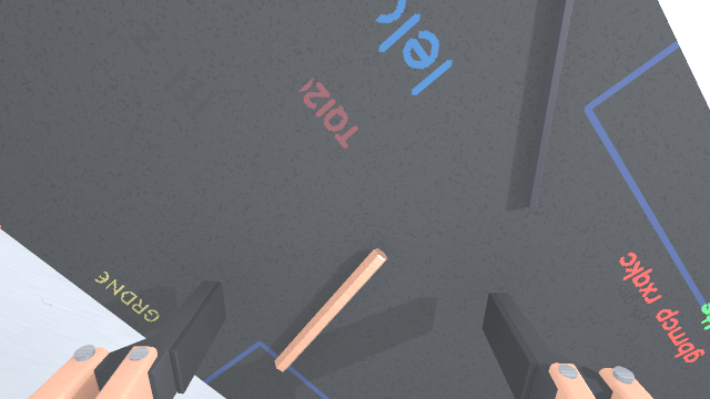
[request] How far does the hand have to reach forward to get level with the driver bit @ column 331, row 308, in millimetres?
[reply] 6
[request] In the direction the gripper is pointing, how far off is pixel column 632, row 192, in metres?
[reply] 0.012
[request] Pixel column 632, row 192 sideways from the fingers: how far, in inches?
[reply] 4.1 right
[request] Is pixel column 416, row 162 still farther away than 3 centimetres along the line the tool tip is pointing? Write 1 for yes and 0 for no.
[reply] 0
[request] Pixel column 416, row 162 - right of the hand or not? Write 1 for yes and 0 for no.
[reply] 1
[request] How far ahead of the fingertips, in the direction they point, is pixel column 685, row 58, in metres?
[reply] 0.011
